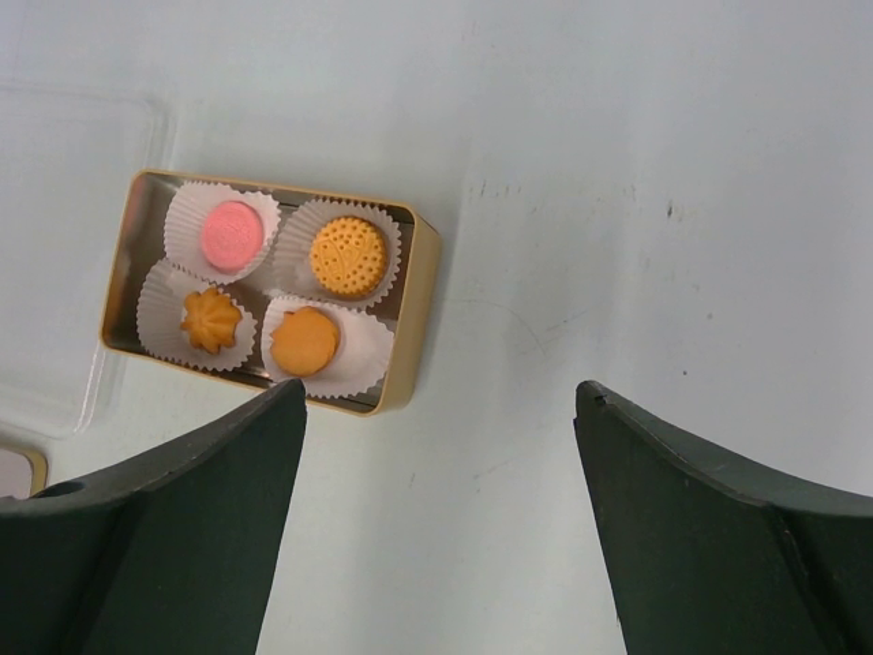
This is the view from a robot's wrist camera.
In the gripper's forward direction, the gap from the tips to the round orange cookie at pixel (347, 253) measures 15.7 centimetres.
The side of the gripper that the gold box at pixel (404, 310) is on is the left.
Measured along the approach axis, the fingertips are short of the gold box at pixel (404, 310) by 10.4 centimetres.
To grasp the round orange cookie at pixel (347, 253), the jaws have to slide left.
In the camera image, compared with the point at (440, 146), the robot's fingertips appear lower.
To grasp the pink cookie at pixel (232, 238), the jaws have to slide left.
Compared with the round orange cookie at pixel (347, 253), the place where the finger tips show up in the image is lower.
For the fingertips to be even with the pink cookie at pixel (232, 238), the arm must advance 18.3 centimetres.
